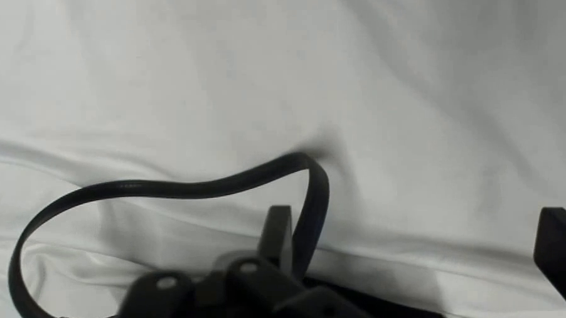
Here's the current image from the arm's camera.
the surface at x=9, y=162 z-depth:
0.420 meters
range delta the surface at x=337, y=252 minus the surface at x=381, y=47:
0.068 meters
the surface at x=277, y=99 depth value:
0.322 meters
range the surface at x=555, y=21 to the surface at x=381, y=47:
0.101 meters
